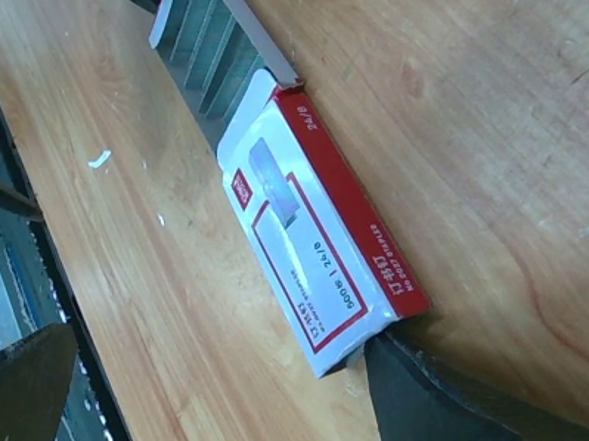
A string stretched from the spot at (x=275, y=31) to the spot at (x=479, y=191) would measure 8.0 cm.
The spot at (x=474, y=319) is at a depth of 13.0 cm.
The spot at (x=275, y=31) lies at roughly 17.1 cm from the camera.
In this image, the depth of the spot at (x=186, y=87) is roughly 20.0 cm.
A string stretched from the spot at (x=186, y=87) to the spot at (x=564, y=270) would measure 13.6 cm.
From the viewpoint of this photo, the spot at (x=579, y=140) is 10.9 cm away.
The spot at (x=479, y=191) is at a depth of 12.5 cm.
